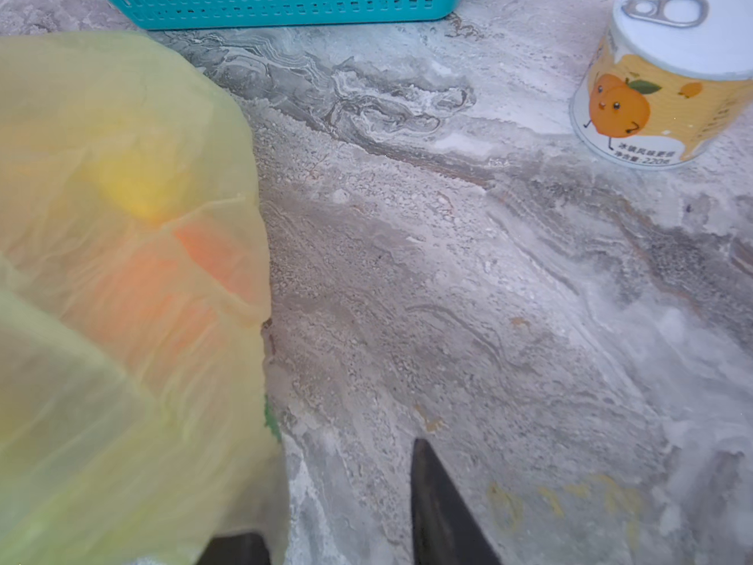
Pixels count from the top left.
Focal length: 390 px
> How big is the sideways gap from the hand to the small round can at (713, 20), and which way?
Roughly 16.8 cm to the right.
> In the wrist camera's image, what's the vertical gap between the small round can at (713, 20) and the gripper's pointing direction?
Roughly 9.3 cm up.
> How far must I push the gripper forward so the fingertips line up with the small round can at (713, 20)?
About 13.2 cm along the axis.
